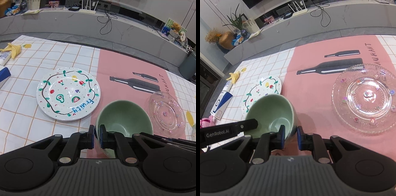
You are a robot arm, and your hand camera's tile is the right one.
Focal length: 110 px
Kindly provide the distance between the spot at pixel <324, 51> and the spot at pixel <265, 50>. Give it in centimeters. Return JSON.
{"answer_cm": 144.0}
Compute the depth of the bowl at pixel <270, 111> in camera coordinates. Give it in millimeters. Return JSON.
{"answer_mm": 188}
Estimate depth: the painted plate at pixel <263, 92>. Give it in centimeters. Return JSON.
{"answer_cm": 30.9}
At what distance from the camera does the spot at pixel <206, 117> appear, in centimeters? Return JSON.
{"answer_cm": 138.6}
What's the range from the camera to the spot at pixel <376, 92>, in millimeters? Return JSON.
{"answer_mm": 177}
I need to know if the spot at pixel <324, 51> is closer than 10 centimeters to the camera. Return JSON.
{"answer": false}
